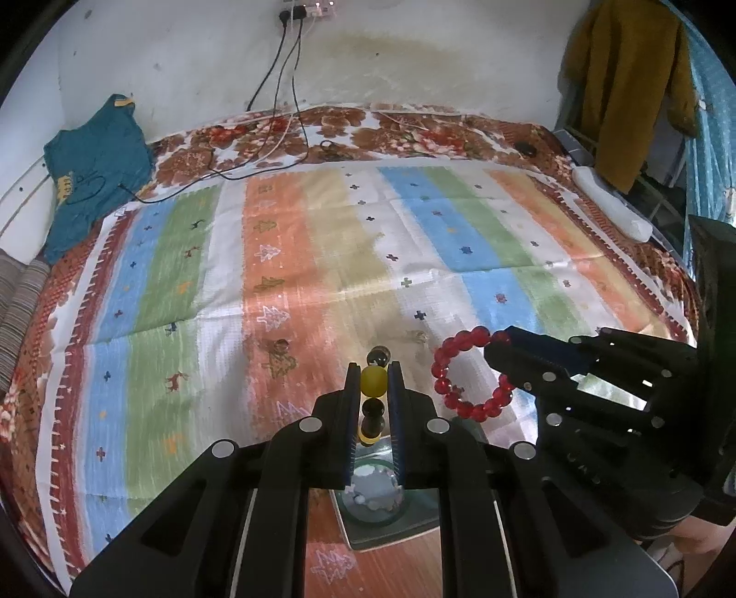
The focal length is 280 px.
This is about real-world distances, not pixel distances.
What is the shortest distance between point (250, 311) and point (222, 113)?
0.812 m

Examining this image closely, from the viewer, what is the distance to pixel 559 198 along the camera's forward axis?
715 millimetres

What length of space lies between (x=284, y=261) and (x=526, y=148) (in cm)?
100.2

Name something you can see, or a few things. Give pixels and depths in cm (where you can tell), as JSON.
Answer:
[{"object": "shiny red bead bracelet", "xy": [468, 375]}, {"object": "striped bed cloth", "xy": [321, 239], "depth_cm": 45.5}, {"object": "square silver metal tin", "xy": [391, 528], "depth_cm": 20.7}]

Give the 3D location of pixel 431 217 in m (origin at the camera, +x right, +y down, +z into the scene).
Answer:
(0.115, -0.167, 0.527)

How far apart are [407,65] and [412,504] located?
114.1 centimetres

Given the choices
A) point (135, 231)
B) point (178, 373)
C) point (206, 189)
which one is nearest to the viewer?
point (178, 373)

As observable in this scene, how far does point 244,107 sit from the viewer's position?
708 mm

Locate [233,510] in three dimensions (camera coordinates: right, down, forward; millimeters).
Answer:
(-34, 50, 49)

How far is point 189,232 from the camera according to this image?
43.9 cm

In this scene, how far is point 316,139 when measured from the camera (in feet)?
2.312

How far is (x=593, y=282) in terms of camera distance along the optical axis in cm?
47.6

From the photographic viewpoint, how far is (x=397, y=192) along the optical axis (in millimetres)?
575

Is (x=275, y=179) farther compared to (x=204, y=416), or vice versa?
(x=275, y=179)

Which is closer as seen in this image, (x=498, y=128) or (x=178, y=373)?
(x=178, y=373)

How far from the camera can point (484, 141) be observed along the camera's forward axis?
2.701 ft

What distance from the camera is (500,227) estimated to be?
1.774ft

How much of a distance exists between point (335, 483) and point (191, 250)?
18.91 inches
